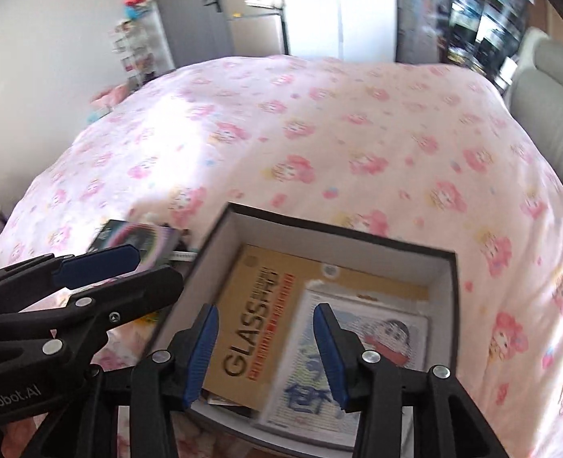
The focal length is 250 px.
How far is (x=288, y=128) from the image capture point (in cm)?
57.9

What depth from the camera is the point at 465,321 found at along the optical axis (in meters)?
0.27

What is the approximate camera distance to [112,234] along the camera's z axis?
37.4 centimetres

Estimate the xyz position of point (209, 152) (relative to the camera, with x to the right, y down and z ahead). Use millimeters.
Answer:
(-156, -171, 511)

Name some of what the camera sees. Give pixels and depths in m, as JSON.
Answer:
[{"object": "white printed pack", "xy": [381, 344], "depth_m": 0.251}]

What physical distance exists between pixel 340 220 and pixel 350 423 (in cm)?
30.0

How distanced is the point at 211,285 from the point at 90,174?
575mm

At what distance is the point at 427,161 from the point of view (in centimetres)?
47.1

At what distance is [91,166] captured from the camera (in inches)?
23.10

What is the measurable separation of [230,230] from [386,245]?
0.657ft

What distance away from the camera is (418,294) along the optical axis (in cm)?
28.3

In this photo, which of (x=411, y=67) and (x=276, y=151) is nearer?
(x=276, y=151)

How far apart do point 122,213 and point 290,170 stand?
36.4 cm

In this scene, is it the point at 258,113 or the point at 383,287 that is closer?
the point at 383,287

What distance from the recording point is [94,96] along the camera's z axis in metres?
1.47

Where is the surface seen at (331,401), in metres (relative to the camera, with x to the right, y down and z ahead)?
(0.058, 0.185, 0.217)

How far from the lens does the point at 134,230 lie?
0.37 m
